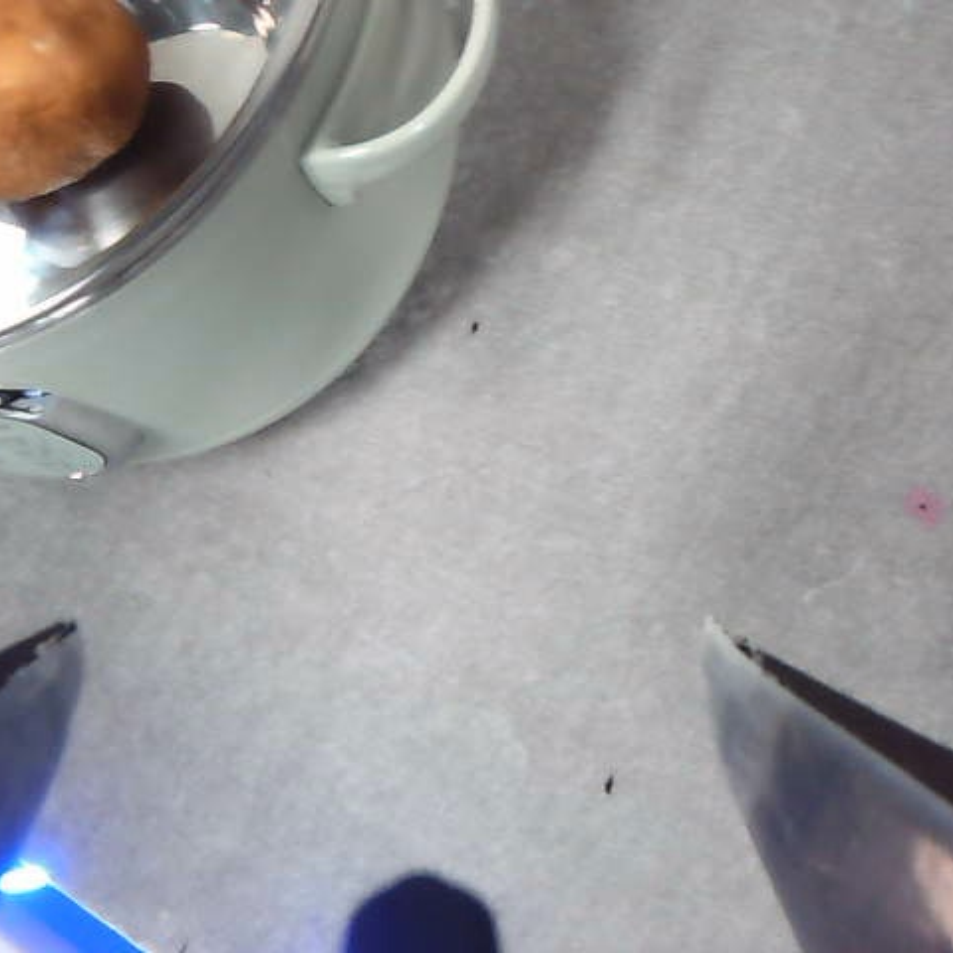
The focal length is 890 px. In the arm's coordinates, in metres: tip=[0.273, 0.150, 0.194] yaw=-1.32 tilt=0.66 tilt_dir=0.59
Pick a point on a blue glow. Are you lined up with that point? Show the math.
Blue glow: at (20, 878)
Going straight down, the gripper lands at: (539, 678)
Offset right in the picture ≈ -0.003 m
Offset up in the picture ≈ -0.018 m
Picture right, in the arm's axes = (cos(yaw), sin(yaw)) = (cos(-1.32), sin(-1.32)) = (0.248, -0.969)
Picture up, in the arm's axes = (-sin(yaw), cos(yaw)) = (0.969, 0.248)
Move = offset right × picture right + offset up × picture up = -0.003 × (0.248, -0.969) + (-0.018) × (0.969, 0.248) = (-0.018, -0.002) m
Goal = tip + move = (0.273, 0.150) + (-0.018, -0.002) = (0.255, 0.148) m
Length of the move = √((-0.018)² + (-0.002)²) = 0.018 m
Lined up (within 0.02 m)? 0.018 < 0.02, so yes
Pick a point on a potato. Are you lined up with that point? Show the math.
Potato: at (10, 90)
Going straight down, the gripper lands at: (539, 678)
Offset right in the picture ≈ -0.145 m
Offset up in the picture ≈ 0.174 m
Picture right, in the arm's axes = (cos(yaw), sin(yaw)) = (cos(-1.32), sin(-1.32)) = (0.248, -0.969)
Picture up, in the arm's axes = (-sin(yaw), cos(yaw)) = (0.969, 0.248)
Move = offset right × picture right + offset up × picture up = -0.145 × (0.248, -0.969) + 0.174 × (0.969, 0.248) = (0.133, 0.184) m
Goal = tip + move = (0.273, 0.150) + (0.133, 0.184) = (0.406, 0.334) m
Length of the move = √(0.133² + 0.184²) = 0.227 m
Lined up (within 0.02 m)? 0.227 ≥ 0.02, so no
